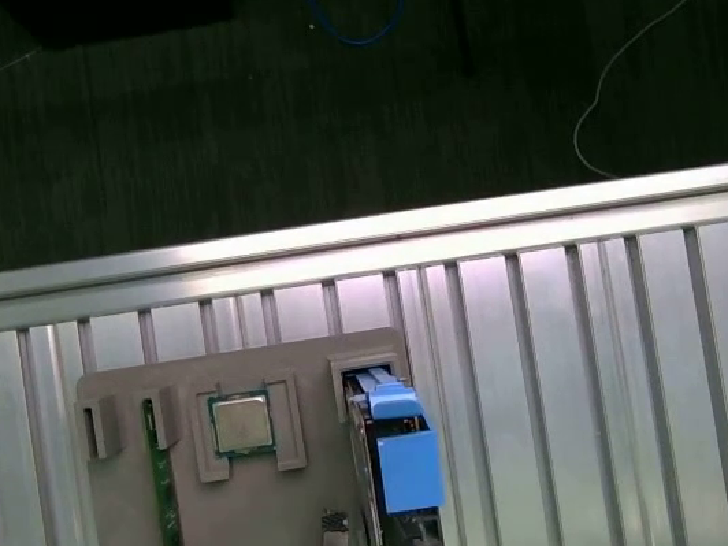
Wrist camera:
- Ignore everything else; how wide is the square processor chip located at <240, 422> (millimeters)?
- 36 millimeters.
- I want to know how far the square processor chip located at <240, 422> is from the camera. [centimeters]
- 32.2 centimeters.
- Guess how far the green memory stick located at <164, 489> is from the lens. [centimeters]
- 31.5 centimeters.
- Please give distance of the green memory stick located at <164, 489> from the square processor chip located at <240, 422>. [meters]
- 0.058 meters.
